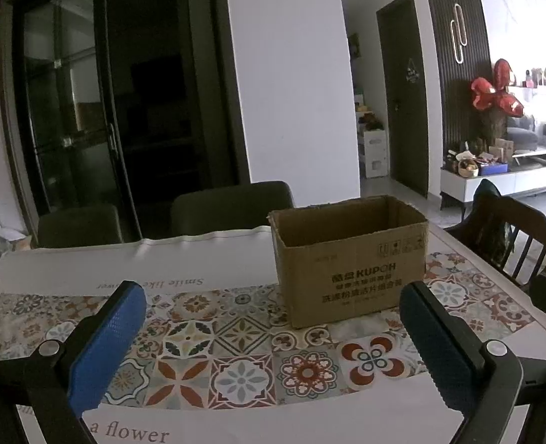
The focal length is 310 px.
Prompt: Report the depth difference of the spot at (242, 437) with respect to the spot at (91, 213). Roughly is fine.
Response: -59 centimeters.

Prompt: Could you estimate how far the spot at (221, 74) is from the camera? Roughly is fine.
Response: 146 centimeters.

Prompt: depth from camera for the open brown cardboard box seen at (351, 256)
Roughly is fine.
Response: 43 centimeters.

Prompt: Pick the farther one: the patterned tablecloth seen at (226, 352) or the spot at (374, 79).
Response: The spot at (374, 79).

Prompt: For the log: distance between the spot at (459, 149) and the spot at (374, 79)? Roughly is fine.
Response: 174 centimeters.

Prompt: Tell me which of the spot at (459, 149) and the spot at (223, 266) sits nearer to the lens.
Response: The spot at (223, 266).

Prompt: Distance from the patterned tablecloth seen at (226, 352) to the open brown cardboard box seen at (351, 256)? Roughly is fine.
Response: 24 centimeters.

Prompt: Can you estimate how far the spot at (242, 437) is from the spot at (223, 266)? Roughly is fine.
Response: 43 centimeters.

